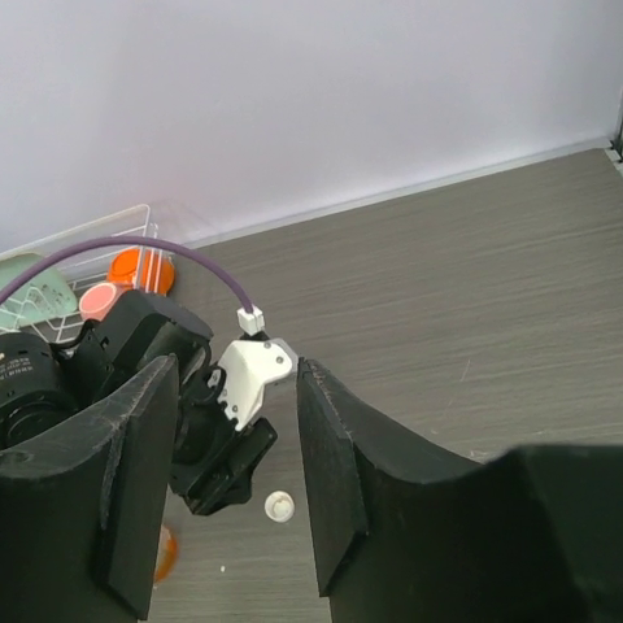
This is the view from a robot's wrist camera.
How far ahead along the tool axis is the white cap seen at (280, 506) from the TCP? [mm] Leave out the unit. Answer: 108
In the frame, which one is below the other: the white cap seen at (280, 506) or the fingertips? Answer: the white cap seen at (280, 506)
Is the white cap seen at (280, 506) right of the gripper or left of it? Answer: right
